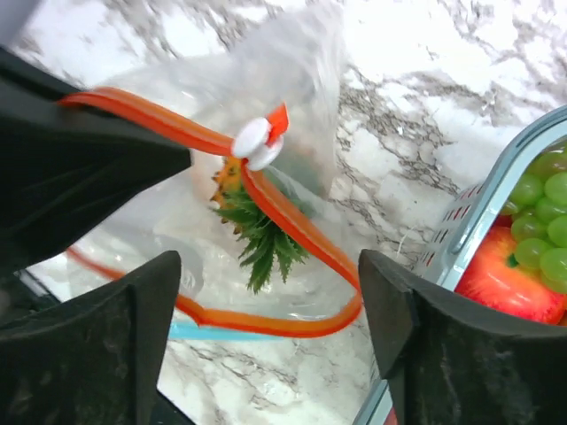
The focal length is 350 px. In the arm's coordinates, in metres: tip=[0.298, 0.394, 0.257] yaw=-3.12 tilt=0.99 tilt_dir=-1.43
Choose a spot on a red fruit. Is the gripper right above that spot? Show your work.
Red fruit: at (493, 282)
Going straight down, the gripper lands at: (312, 251)
Offset right in the picture ≈ 0.123 m
Offset up in the picture ≈ -0.019 m
Picture right, in the arm's axes = (cos(yaw), sin(yaw)) = (cos(-3.12), sin(-3.12)) = (-1.000, -0.022)
Picture up, in the arm's axes = (-sin(yaw), cos(yaw)) = (0.022, -1.000)
Move = offset right · picture right + offset up · picture up = 0.123 · (-1.000, -0.022) + (-0.019) · (0.022, -1.000) = (-0.123, 0.016) m
Goal = tip + move = (0.298, 0.394) + (-0.123, 0.016) = (0.175, 0.410) m
Distance to move = √((-0.123)² + 0.016²) = 0.124 m
Lined up (within 0.02 m)? 0.124 ≥ 0.02, so no
